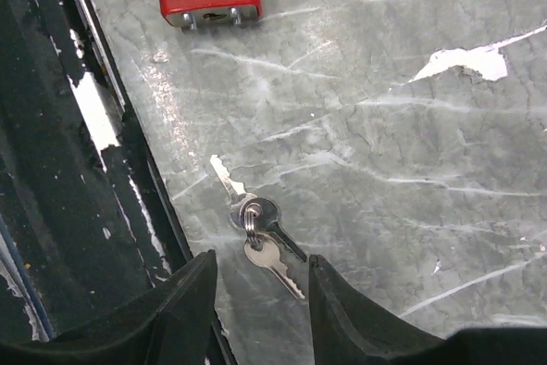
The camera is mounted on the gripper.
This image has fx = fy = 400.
Prompt: What lateral offset do the fingertips have to make up to be aligned with the red padlock @ 231,10? (in metres)
Response: left 0.009 m

Prompt: Follow the gripper's pointing line: does it get within 0.02 m of the key @ 264,256?
Response: yes

Prompt: Compute the distance along the gripper's forward axis from the finger tips to the key @ 264,256. (in metres)
Response: approx. 0.008 m

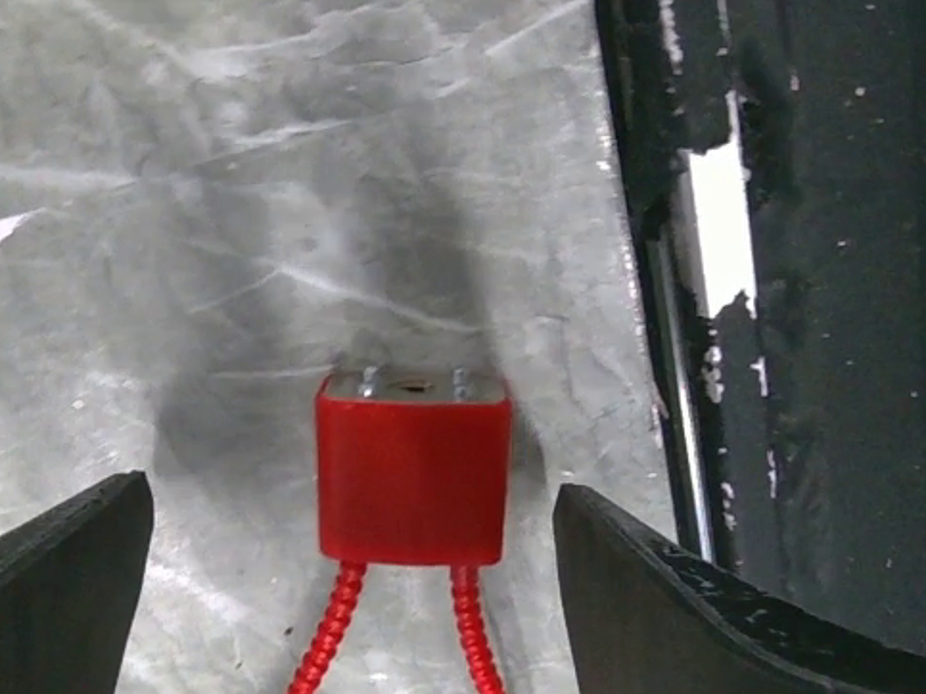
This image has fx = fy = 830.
Prompt: What lateral offset do the fingertips have to make up to be aligned with the red lock @ 415,426? (in metres)
Response: right 0.011 m

